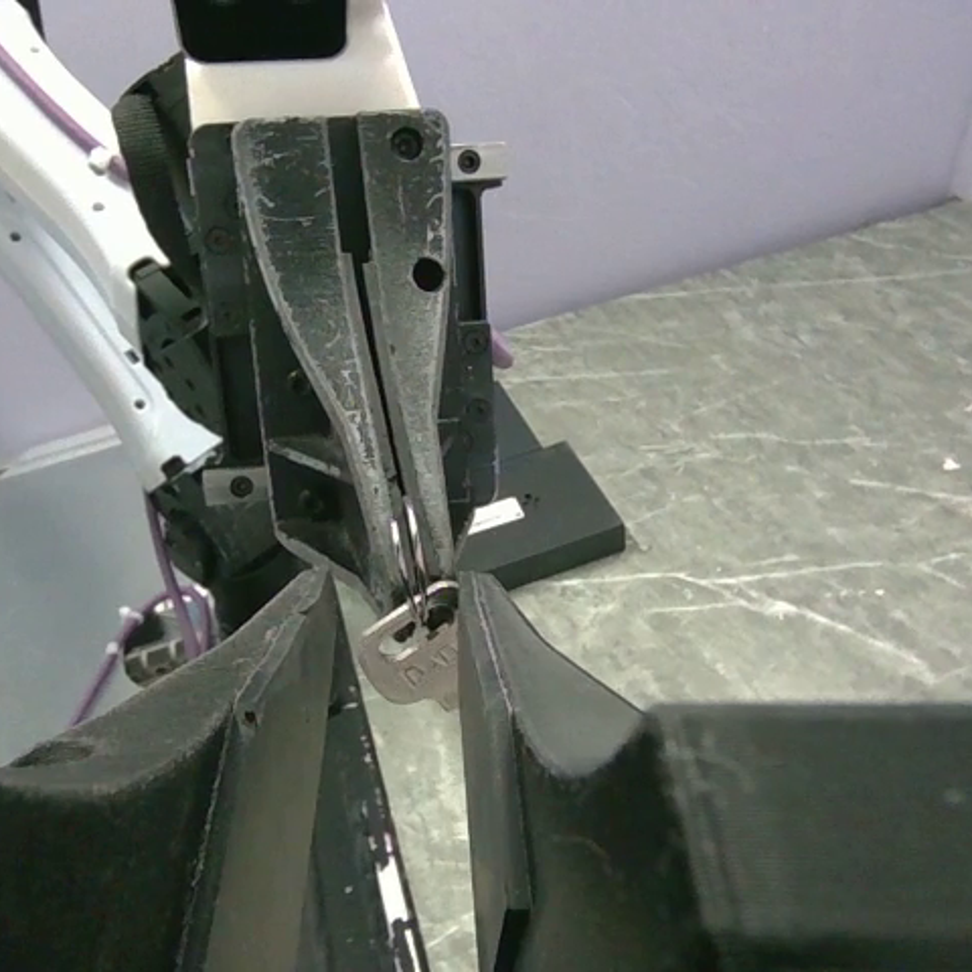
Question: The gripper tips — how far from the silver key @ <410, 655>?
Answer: 0.015 meters

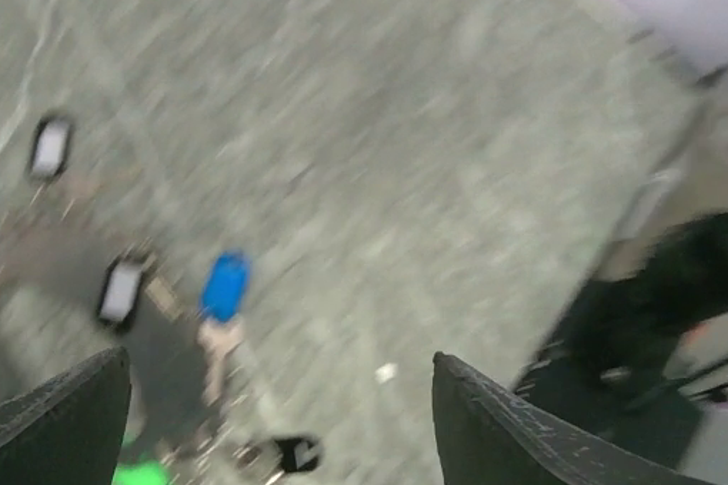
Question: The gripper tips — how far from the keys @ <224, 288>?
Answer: 0.231 meters

